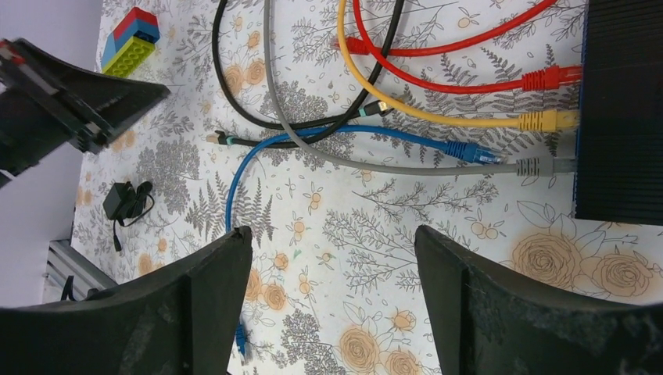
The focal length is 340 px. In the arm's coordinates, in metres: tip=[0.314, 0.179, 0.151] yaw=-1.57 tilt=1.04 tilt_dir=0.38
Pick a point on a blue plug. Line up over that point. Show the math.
Blue plug: at (471, 151)
Where the gripper would land: (433, 221)
Offset right in the picture ≈ 0.032 m
Offset up in the picture ≈ 0.052 m
Picture right, in the arm's axes = (cos(yaw), sin(yaw)) = (cos(-1.57), sin(-1.57)) = (0.001, -1.000)
Picture up, in the arm's axes = (-sin(yaw), cos(yaw)) = (1.000, 0.001)
Move = offset right × picture right + offset up × picture up = 0.032 × (0.001, -1.000) + 0.052 × (1.000, 0.001) = (0.052, -0.032) m
Target = tip + move = (0.314, 0.179) + (0.052, -0.032) = (0.366, 0.147) m
Length of the move = √(0.052² + (-0.032)²) = 0.061 m
Already lined up (within 0.02 m)? 0.061 ≥ 0.02, so no
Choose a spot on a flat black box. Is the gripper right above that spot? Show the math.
Flat black box: at (621, 110)
Where the gripper would land: (433, 221)
Offset right in the picture ≈ 0.117 m
Offset up in the picture ≈ 0.065 m
Picture right, in the arm's axes = (cos(yaw), sin(yaw)) = (cos(-1.57), sin(-1.57)) = (0.001, -1.000)
Picture up, in the arm's axes = (-sin(yaw), cos(yaw)) = (1.000, 0.001)
Move = offset right × picture right + offset up × picture up = 0.117 × (0.001, -1.000) + 0.065 × (1.000, 0.001) = (0.065, -0.117) m
Target = tip + move = (0.314, 0.179) + (0.065, -0.117) = (0.379, 0.062) m
Length of the move = √(0.065² + (-0.117)²) = 0.134 m
Lined up (within 0.02 m)? 0.134 ≥ 0.02, so no
